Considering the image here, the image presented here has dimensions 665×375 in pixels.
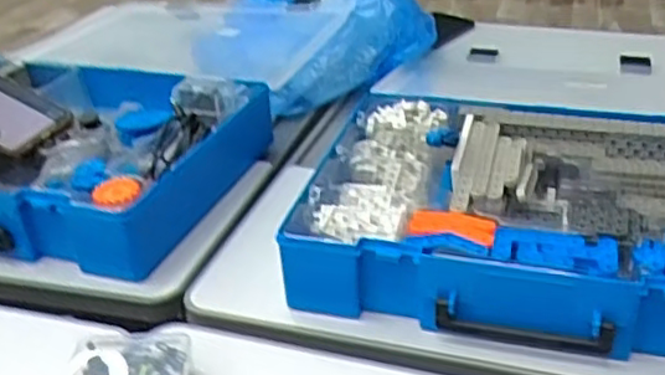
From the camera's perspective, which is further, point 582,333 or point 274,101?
point 274,101

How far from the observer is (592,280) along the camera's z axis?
48.6 cm

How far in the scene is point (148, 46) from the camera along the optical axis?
1.14 metres

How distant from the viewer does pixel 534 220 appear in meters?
0.58

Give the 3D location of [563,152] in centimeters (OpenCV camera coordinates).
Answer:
(20.3, -3.1, 65.2)

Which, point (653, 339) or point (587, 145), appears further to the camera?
point (587, 145)

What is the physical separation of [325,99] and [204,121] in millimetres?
195

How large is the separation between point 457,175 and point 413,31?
0.35 m

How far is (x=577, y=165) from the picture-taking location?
63.5 centimetres

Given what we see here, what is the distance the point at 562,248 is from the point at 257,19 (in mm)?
649

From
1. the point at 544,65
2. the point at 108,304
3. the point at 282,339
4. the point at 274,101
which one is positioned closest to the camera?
the point at 282,339

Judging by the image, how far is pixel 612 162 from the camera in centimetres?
60.9

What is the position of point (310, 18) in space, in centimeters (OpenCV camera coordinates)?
(-2.9, -22.5, 100.1)

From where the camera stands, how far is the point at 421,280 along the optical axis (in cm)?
53.2

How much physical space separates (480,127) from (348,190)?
0.14 m

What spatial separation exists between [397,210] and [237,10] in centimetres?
57.0

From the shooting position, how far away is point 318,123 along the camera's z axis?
0.89 metres

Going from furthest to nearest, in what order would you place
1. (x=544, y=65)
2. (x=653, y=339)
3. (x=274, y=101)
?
(x=544, y=65)
(x=274, y=101)
(x=653, y=339)

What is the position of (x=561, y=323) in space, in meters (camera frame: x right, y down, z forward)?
(0.153, 0.091, 0.502)

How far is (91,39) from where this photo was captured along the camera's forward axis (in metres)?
1.17

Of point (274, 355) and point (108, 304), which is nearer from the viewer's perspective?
point (274, 355)

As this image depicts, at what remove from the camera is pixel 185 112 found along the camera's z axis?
2.372 ft

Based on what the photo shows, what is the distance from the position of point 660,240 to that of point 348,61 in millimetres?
457
